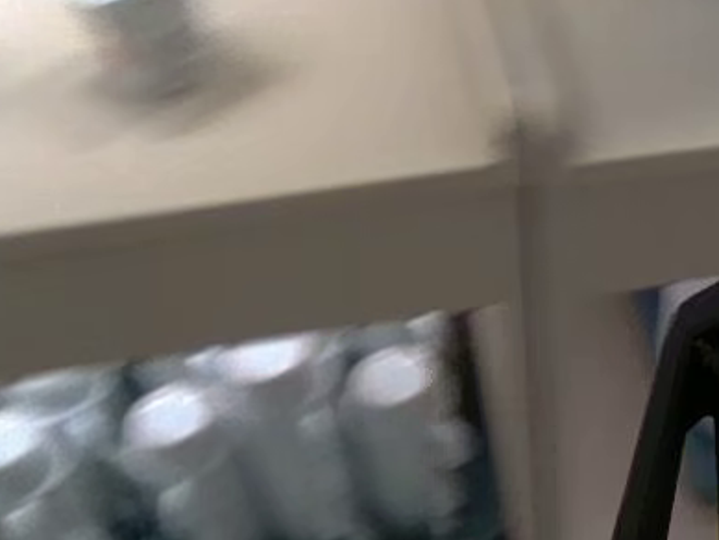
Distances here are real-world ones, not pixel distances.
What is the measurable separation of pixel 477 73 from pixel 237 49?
0.443 feet

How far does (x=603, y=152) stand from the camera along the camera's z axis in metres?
0.56

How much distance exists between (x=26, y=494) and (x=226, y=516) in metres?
0.13

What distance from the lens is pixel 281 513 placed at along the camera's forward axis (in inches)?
37.70

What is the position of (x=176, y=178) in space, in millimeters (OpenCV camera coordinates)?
(-76, -39, 576)

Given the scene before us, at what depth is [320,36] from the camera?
2.095 ft

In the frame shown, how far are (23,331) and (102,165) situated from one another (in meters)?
0.09

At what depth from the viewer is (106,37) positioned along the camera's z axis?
0.60m

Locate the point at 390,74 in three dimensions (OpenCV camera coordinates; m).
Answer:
(0.018, -0.093, 0.611)

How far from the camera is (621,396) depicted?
3.470ft

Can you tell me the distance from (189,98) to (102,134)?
42 millimetres

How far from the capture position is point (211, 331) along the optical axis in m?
0.62

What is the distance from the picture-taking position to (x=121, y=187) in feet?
1.89

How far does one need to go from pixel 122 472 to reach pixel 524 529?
33.1cm

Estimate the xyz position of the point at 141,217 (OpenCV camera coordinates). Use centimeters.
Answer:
(-8.9, -2.1, 56.3)

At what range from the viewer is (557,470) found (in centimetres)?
75.6

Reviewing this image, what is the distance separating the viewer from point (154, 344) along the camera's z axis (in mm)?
628
